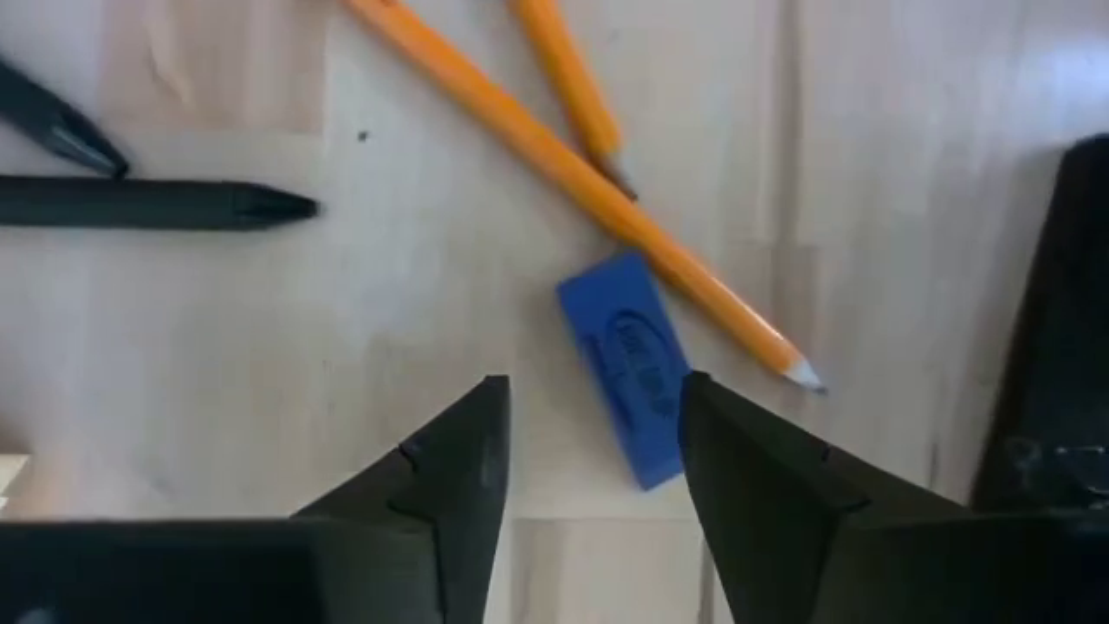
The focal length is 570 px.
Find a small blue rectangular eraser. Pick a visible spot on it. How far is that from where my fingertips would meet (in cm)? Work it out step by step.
Where the fingertips would meet: at (606, 407), depth ≈ 10.9 cm
Small blue rectangular eraser: at (624, 366), depth ≈ 12.0 cm
Forward = object depth - fingertip depth = 12.0 - 10.9 = 1.1 cm
Right of the fingertips ≈ 0.5 cm
Down from the fingertips ≈ -0.7 cm
Total distance = √(forward² + right² + down²) = √(1.1² + 0.5² + (-0.7)²) = 1.4 cm
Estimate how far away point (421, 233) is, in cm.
12.6
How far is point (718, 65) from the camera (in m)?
0.13
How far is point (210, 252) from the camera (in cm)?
12.2
